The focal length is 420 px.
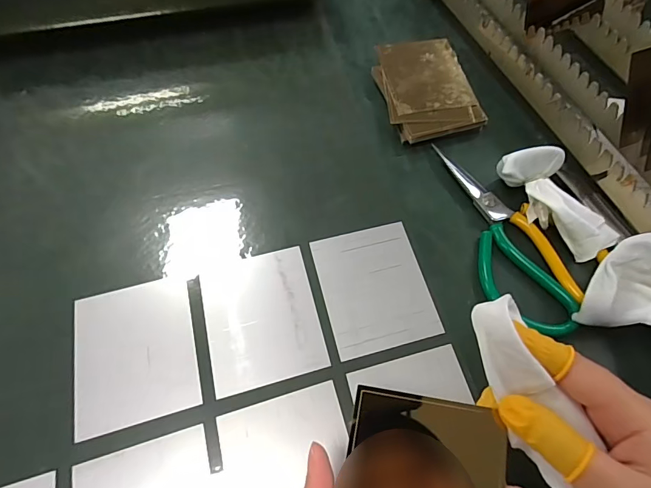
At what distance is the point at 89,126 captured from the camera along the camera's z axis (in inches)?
15.83

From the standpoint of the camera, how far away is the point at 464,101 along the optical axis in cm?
39.2

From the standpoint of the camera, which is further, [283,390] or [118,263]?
[118,263]

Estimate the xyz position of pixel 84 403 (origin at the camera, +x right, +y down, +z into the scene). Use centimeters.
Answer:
(-15.8, 10.5, 28.9)

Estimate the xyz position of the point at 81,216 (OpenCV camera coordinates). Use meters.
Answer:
(-0.196, -0.022, 0.355)

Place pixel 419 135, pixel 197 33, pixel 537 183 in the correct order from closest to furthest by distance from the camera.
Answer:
pixel 537 183 < pixel 419 135 < pixel 197 33

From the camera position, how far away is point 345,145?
38.9 cm

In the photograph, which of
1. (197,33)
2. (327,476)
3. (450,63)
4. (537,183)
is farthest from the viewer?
(197,33)

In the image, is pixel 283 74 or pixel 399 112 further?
pixel 283 74

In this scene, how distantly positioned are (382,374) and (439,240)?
12.0 cm

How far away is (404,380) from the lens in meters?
0.287

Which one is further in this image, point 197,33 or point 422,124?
point 197,33

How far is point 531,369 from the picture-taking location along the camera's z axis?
0.652ft

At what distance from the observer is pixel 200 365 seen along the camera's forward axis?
29.8cm

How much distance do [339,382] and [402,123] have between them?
0.778ft

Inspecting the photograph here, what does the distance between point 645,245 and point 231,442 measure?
1.029 ft

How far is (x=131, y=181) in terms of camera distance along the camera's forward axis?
371 millimetres

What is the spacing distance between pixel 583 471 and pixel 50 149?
457 mm

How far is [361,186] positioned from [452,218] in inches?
3.31

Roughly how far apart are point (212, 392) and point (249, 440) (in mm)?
41

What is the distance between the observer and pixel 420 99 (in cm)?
39.5

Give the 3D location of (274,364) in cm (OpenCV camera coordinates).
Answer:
(-3.5, 8.5, 29.9)

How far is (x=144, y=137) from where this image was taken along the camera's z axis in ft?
1.298
